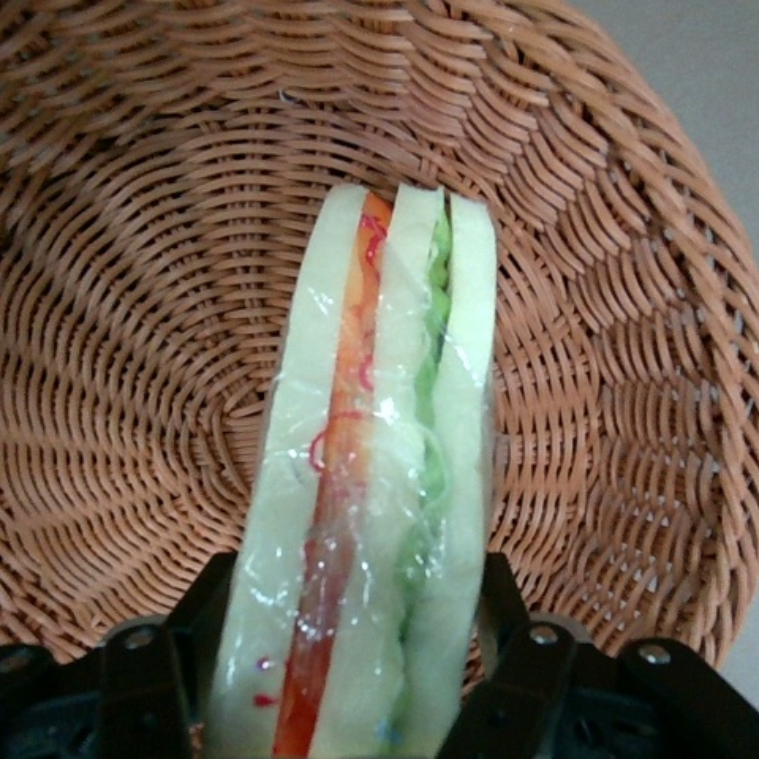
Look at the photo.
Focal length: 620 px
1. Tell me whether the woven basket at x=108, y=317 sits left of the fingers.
Yes.
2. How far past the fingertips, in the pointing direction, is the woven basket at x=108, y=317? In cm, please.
About 4.8 cm.
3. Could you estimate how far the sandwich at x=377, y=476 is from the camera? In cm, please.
About 12.6 cm.
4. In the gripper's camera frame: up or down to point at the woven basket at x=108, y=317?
Up.
